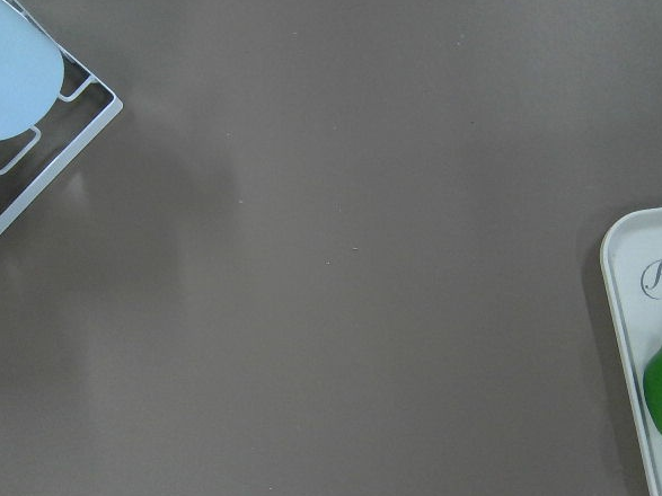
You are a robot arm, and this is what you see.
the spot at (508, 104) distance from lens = 389 millimetres
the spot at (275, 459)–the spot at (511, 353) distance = 173 millimetres
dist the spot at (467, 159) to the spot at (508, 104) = 53 millimetres
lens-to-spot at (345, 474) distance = 341 millimetres
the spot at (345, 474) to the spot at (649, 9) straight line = 410 millimetres
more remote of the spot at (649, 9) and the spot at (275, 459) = the spot at (649, 9)
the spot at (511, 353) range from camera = 357 millimetres
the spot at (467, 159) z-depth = 381 millimetres
